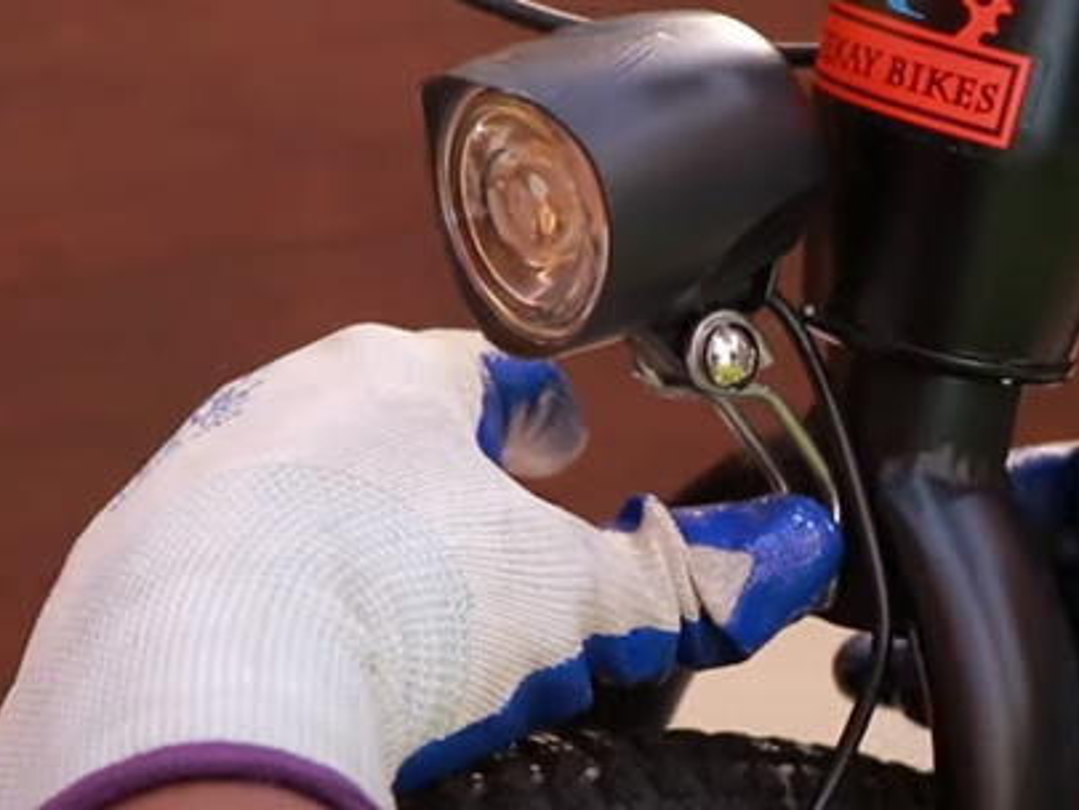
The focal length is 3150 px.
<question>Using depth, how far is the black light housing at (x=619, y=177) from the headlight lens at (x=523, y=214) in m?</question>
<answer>Roughly 0.038 m</answer>
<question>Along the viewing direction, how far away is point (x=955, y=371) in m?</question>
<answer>Roughly 0.626 m</answer>
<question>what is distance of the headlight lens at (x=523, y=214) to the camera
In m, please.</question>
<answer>Roughly 0.613 m</answer>
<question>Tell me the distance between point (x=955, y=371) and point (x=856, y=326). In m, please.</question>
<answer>Roughly 0.022 m</answer>
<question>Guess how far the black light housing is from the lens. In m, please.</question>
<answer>Roughly 0.580 m</answer>
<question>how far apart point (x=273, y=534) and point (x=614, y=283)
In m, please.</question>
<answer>Roughly 0.079 m</answer>
